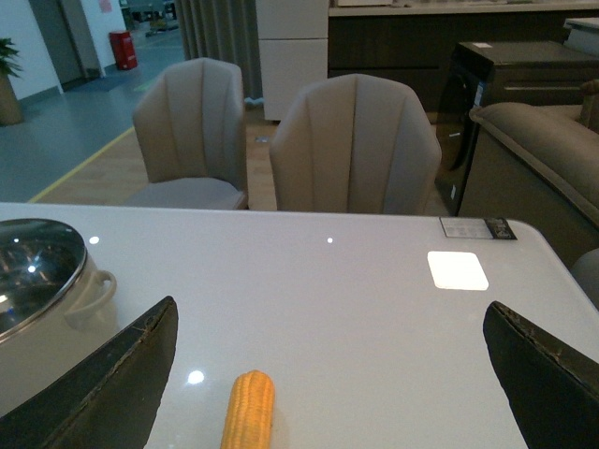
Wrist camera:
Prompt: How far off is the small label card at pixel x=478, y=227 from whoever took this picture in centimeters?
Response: 76.8

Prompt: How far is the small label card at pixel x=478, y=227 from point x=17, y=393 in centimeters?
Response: 78.4

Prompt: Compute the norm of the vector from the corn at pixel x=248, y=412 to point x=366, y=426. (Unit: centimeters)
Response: 14.1

